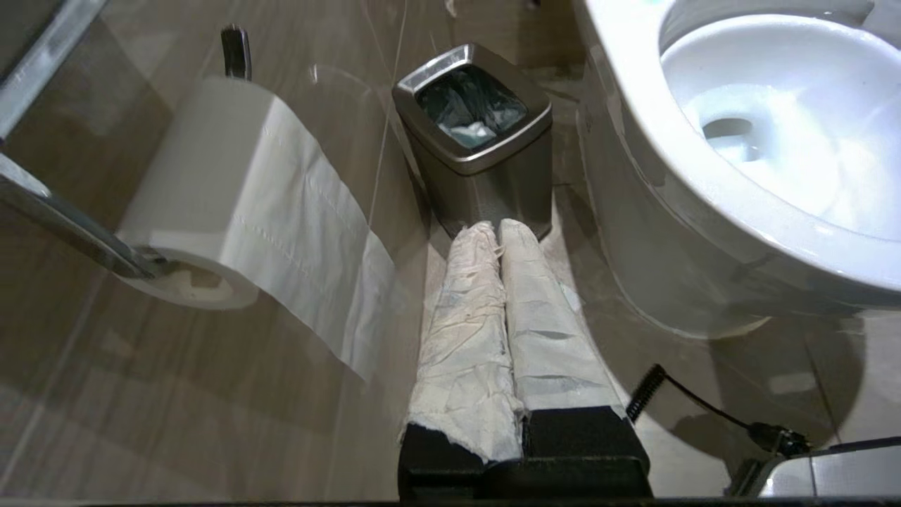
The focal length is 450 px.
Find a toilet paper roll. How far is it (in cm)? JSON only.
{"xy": [245, 210], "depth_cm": 21.2}
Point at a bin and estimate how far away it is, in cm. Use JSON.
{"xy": [474, 110], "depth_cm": 80.1}
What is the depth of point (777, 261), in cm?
35.5
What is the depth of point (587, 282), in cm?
82.6
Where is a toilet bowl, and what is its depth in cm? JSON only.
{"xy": [740, 108], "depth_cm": 62.3}
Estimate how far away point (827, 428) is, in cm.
64.0
